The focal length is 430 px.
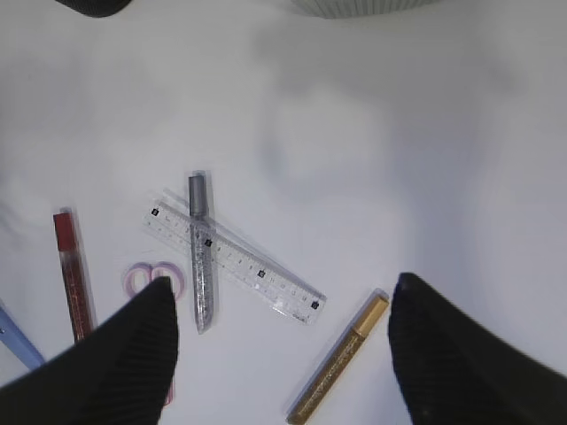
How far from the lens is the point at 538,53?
0.999 ft

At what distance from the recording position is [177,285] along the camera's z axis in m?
0.376

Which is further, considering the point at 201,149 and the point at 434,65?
the point at 201,149

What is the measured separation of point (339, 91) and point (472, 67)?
0.313 feet

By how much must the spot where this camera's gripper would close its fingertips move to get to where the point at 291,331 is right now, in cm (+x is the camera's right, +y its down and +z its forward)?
(0.6, 8.6, 23.8)

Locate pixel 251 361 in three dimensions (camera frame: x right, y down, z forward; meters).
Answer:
(-0.029, 0.140, 0.369)

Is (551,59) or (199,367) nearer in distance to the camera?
(551,59)

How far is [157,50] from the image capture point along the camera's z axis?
363mm

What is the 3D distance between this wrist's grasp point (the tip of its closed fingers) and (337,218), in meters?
0.226

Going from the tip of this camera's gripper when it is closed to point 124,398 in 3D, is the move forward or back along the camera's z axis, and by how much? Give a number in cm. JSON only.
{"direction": "back", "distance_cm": 3.7}

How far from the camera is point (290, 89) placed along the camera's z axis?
342mm

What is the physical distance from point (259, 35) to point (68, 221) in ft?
0.753

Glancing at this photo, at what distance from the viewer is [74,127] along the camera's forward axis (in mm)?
384

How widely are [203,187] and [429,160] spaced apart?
17.9 cm

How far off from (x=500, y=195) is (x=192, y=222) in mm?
237

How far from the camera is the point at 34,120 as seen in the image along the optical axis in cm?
39.1

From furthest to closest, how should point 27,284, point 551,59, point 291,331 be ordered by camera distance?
point 27,284 → point 291,331 → point 551,59

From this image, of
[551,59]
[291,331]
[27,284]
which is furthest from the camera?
[27,284]

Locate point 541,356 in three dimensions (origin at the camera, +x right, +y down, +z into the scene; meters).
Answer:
(0.189, 0.118, 0.322)

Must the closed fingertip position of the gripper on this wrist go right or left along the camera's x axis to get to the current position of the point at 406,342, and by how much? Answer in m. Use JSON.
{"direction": "right", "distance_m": 0.031}

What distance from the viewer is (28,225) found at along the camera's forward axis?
40.1 cm

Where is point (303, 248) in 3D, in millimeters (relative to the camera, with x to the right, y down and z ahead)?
(15, 42, 351)

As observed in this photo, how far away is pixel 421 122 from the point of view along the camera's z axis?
12.77 inches

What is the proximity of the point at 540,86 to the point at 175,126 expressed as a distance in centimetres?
27.7

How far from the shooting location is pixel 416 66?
32.2 cm

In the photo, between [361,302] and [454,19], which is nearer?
[454,19]

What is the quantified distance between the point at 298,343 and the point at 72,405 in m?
0.311
